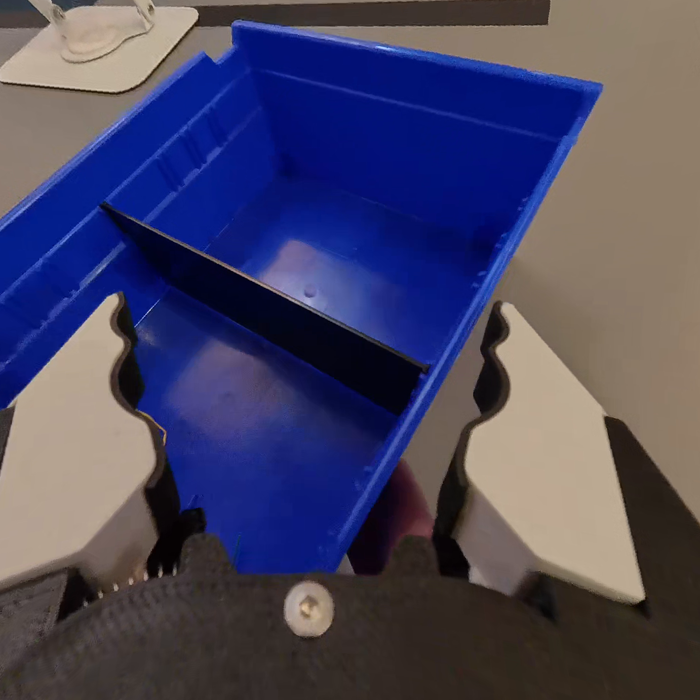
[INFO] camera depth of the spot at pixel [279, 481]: 21.4cm
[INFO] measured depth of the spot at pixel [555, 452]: 8.0cm
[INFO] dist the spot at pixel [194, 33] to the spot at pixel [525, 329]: 53.6cm
